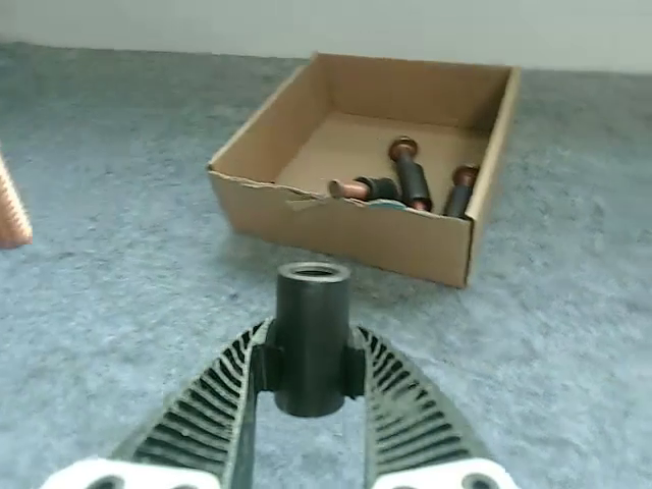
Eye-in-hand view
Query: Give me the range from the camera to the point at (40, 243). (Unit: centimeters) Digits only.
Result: 31.3
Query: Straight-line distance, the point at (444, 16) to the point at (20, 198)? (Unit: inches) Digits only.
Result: 14.8
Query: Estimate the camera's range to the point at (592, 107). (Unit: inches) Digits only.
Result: 13.8
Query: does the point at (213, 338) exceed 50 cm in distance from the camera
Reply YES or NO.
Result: NO
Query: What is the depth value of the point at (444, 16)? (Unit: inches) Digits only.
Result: 15.6
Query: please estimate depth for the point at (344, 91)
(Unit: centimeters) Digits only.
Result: 36.4
